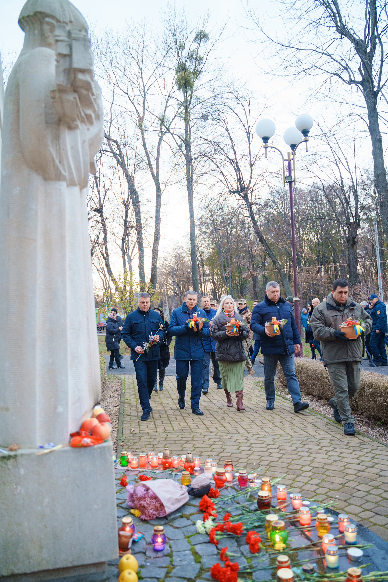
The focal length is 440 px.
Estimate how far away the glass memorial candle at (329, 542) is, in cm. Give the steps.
Opposite edges: (325, 534), (325, 552)
Actual size ≈ 11.2 cm
Size in pixels = 552 - 534 = 18 px
Depth = focal length * actual size / size in pixels = 440 * 11.2 / 18 = 273.8 cm
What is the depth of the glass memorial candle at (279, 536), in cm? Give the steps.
Opposite edges: (273, 521), (282, 548)
Actual size ≈ 18.6 cm
Size in pixels = sqrt((282 - 273)^2 + (548 - 521)^2) = 28 px
Depth = focal length * actual size / size in pixels = 440 * 18.6 / 28 = 292.3 cm
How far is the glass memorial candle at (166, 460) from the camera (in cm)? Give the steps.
Opposite edges: (164, 448), (169, 467)
Actual size ≈ 20.0 cm
Size in pixels = sqrt((169 - 164)^2 + (467 - 448)^2) = 20 px
Depth = focal length * actual size / size in pixels = 440 * 20.0 / 20 = 440.0 cm
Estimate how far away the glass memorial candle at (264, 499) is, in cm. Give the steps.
Opposite edges: (263, 490), (263, 509)
Actual size ≈ 14.2 cm
Size in pixels = 509 - 490 = 19 px
Depth = focal length * actual size / size in pixels = 440 * 14.2 / 19 = 328.8 cm
